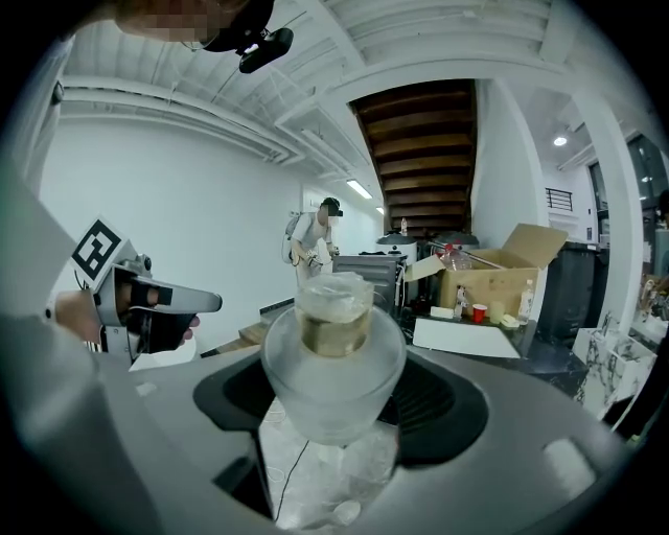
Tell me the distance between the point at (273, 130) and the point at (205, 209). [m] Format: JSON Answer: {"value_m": 1.30}
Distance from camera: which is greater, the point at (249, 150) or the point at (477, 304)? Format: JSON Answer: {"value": "point at (249, 150)"}
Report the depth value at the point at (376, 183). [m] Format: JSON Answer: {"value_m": 3.70}
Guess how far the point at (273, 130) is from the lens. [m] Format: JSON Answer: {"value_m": 1.58}
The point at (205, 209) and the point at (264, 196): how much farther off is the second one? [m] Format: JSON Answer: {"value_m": 0.66}
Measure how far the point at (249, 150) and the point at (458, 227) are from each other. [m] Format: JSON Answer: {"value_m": 3.54}
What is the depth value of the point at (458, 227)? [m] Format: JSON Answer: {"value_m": 2.33}
